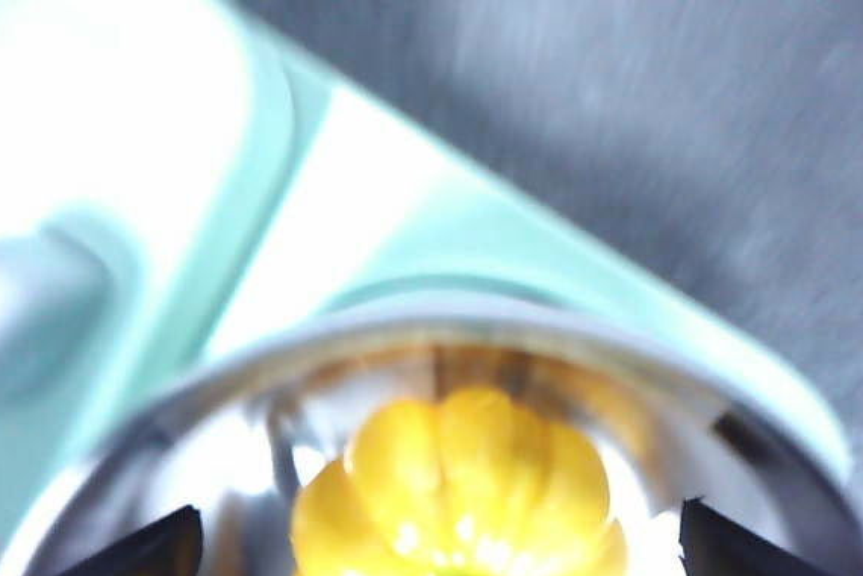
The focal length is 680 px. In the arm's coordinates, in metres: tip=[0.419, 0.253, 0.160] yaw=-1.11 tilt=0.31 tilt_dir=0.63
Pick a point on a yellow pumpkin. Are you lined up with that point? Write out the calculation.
Yellow pumpkin: pixel (459, 554)
Where the gripper would land: (448, 504)
Offset right in the image ≈ 0.003 m
Offset up in the image ≈ -0.010 m
Image right, in the arm's axes = (cos(yaw), sin(yaw)) = (cos(-1.11), sin(-1.11)) = (0.445, -0.896)
Image up, in the arm's axes = (-sin(yaw), cos(yaw)) = (0.896, 0.445)
Move = offset right × image right + offset up × image up = 0.003 × (0.445, -0.896) + (-0.010) × (0.896, 0.445) = (-0.008, -0.007) m
Target = tip + move = (0.419, 0.253) + (-0.008, -0.007) = (0.411, 0.246) m
Distance to move = √((-0.008)² + (-0.007)²) = 0.011 m
Lined up (within 0.02 m)? 0.011 < 0.02, so yes
